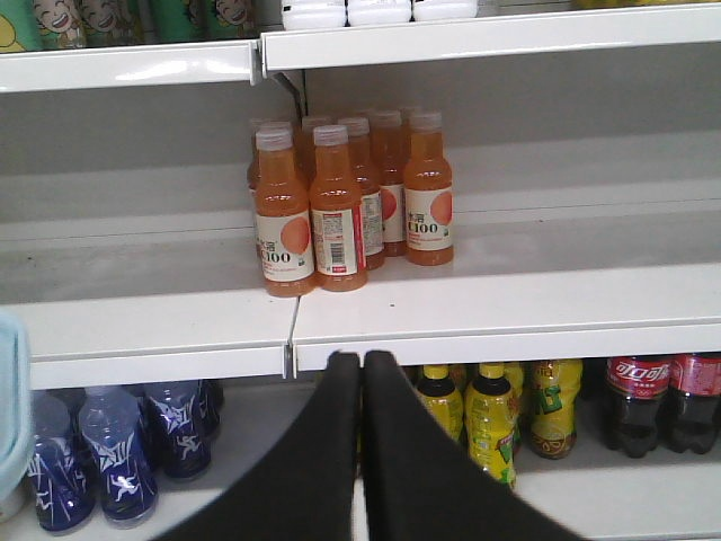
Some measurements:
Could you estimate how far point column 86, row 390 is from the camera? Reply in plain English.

Depth: 71.9 cm.

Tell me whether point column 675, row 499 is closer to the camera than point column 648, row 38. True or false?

False.

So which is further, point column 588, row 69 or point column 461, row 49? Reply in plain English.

Probably point column 588, row 69.

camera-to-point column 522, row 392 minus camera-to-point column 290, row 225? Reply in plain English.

Roughly 15.6 cm.

